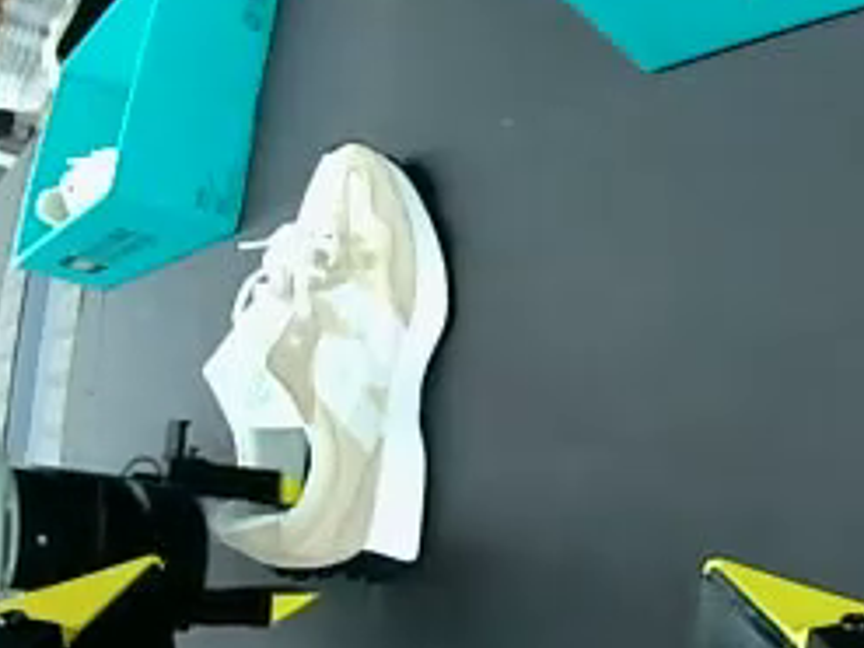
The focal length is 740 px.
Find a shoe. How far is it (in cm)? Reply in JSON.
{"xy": [313, 373], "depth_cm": 41.7}
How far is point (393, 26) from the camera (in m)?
0.587
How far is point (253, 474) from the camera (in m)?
0.415
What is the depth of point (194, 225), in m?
0.681
